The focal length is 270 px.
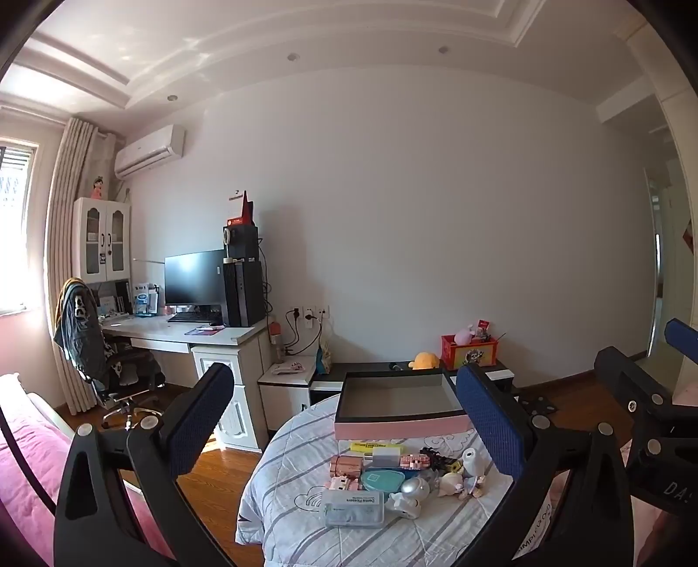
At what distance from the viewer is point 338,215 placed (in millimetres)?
1659

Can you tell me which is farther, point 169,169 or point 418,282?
point 169,169

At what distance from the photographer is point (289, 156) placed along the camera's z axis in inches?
65.38

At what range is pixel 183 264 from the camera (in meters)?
1.616

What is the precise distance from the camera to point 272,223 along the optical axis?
67.04 inches

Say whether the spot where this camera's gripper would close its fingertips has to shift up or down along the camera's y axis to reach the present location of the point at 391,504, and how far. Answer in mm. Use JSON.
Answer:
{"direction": "down", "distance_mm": 284}

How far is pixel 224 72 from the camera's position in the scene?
1383 millimetres

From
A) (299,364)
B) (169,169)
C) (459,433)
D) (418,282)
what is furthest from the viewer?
(169,169)

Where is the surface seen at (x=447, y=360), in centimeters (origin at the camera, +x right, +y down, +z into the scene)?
(63.9, 44.9, 150.2)

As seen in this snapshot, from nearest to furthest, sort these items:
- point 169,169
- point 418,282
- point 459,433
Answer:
1. point 459,433
2. point 418,282
3. point 169,169

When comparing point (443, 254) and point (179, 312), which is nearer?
point (443, 254)

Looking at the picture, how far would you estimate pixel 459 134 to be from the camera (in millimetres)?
1533

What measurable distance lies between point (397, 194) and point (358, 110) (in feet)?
2.260

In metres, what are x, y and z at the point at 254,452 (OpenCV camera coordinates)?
(-0.511, 0.970, 1.293)

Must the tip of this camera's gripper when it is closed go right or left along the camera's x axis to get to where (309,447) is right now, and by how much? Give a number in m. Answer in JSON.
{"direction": "left", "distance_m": 0.065}

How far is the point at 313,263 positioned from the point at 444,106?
1489mm

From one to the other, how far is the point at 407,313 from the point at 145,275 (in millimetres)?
2134

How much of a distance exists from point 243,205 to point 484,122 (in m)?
1.777

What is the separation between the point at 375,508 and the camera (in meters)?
0.276

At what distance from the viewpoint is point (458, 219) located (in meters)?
1.587

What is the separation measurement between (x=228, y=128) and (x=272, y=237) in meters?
1.006

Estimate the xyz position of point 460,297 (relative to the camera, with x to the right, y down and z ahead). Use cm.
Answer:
(76.1, 6.7, 161.9)

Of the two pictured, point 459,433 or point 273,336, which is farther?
point 273,336

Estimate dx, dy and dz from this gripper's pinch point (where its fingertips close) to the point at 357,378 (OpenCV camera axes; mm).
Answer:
(43, 218, 584)

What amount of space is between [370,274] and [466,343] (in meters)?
0.729

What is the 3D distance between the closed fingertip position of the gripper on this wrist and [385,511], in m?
0.339

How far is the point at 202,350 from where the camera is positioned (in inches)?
48.40
